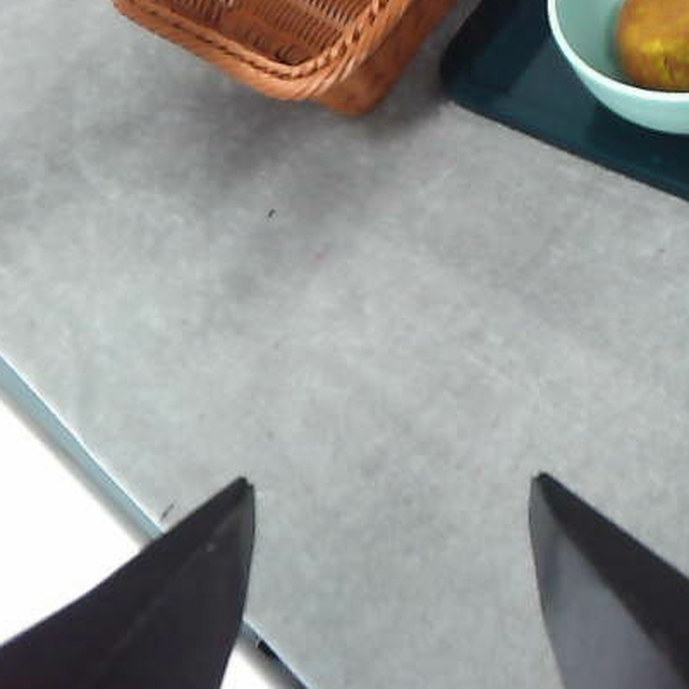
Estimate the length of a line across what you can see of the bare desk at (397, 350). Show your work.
Physical size ~ 24.8 cm
Endpoints: (260, 620), (510, 131)
Size in pixels = sqrt((510 - 260)**2 + (620 - 131)**2) = 549 px
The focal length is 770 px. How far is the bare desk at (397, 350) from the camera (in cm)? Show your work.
Distance from the camera = focal length * physical size / size in pixels = 770 * 24.8 / 549 = 34.8 cm
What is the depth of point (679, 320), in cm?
30.7
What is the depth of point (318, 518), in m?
0.330
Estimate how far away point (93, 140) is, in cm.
48.5
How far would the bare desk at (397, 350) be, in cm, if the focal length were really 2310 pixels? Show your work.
Distance from the camera = focal length * physical size / size in pixels = 2310 * 24.8 / 549 = 104.3 cm
